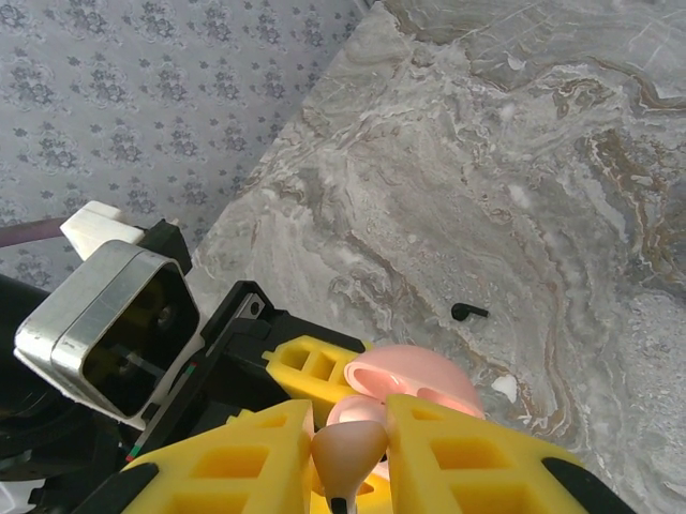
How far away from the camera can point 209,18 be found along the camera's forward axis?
0.613 metres

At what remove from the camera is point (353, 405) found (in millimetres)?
138

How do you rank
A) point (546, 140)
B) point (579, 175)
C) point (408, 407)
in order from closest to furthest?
point (408, 407), point (579, 175), point (546, 140)

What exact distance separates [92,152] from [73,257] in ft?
0.534

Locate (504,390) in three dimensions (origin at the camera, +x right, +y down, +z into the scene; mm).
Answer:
(127, 107, 332)

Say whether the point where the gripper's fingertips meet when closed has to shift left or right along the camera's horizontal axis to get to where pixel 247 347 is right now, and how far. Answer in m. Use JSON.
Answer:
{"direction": "left", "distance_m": 0.040}

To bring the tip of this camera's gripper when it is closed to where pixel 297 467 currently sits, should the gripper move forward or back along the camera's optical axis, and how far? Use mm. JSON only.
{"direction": "back", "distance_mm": 25}

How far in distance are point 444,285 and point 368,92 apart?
1.113ft

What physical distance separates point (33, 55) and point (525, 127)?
0.587 metres

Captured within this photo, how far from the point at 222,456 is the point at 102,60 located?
643mm

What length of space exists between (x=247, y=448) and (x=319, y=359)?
90 mm

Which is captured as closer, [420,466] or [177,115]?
[420,466]

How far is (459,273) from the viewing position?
399 mm

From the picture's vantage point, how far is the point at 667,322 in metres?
0.291

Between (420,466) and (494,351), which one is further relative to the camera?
(494,351)

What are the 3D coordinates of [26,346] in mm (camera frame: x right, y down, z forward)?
(-91, 26, 118)

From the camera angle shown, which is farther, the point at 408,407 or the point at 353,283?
the point at 353,283

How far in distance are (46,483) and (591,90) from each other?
2.098 feet

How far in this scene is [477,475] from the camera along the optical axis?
59 millimetres

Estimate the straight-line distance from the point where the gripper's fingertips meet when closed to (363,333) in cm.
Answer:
34.1

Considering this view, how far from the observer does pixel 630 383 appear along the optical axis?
0.288m

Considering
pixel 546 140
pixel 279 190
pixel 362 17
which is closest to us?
pixel 546 140

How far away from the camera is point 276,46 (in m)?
0.687

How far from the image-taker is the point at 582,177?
1.213 ft

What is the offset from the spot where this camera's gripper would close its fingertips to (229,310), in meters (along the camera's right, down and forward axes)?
(-0.052, -0.012, 0.093)

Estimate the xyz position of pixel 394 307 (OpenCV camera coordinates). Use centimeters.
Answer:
(5.0, 5.2, 42.4)

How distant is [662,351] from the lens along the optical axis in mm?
285
